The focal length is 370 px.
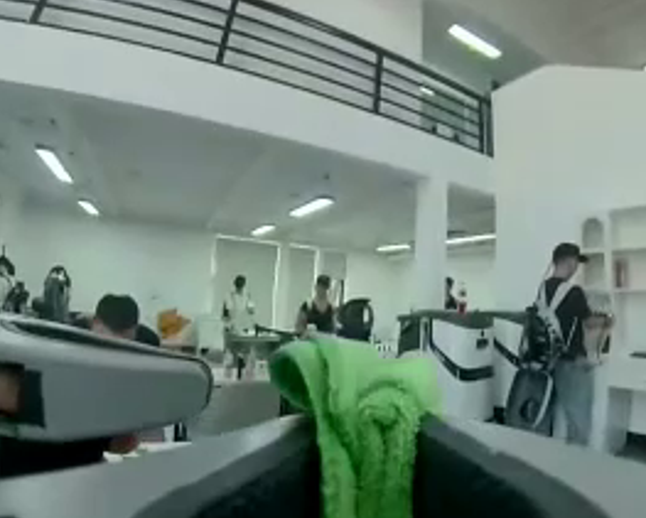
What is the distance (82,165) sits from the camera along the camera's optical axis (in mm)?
4007

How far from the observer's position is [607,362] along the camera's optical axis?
211.8cm

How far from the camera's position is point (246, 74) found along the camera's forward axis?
2.579 m

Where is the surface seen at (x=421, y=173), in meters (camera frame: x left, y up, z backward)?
(-0.873, 0.774, -3.194)

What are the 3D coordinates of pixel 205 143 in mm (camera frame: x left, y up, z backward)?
(1072, 1018, -3220)

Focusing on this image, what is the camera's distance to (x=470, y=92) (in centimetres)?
366.2

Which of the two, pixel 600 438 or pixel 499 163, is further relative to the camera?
pixel 499 163

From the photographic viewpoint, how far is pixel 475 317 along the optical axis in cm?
247.5

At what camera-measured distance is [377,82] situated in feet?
10.573

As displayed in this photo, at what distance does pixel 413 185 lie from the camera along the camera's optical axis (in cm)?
387.5

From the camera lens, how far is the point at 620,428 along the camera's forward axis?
2.058 meters

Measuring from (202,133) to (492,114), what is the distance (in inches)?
117.90

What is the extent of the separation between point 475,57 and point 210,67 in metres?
4.697

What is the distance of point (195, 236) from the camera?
6.713 meters

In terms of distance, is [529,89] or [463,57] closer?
[529,89]

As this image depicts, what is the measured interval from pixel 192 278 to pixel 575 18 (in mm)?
7964

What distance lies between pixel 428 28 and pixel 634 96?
11.681 feet

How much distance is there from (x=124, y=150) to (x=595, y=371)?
4486 millimetres

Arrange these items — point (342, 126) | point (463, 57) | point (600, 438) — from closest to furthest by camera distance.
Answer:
1. point (600, 438)
2. point (342, 126)
3. point (463, 57)

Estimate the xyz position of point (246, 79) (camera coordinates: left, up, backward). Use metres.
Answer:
(0.588, 1.312, -2.579)

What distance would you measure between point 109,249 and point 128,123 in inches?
156.33

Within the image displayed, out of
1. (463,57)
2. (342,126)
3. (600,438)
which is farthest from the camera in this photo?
(463,57)
